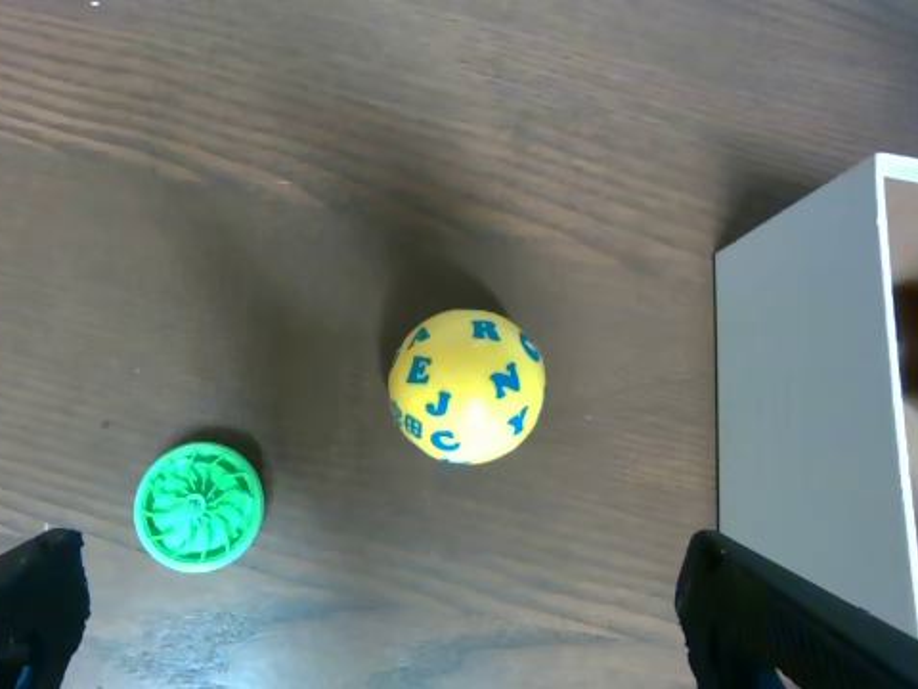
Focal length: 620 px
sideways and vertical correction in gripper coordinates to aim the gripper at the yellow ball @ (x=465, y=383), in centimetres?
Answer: It's 3.6 cm right and 4.5 cm down in the gripper's frame.
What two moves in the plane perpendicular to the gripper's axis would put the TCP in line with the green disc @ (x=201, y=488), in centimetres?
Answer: The alignment correction needed for the green disc @ (x=201, y=488) in the end effector's frame is 7.0 cm left and 9.2 cm down.
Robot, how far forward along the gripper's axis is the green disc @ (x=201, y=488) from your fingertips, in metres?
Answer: 0.132 m ahead.
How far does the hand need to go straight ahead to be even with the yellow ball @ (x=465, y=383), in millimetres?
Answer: The yellow ball @ (x=465, y=383): 136 mm.
